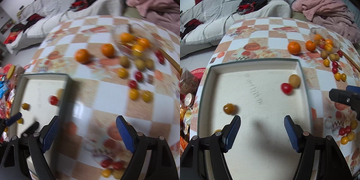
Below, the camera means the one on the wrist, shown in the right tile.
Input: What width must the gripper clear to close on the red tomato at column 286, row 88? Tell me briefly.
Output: Best guess: 0.025 metres.
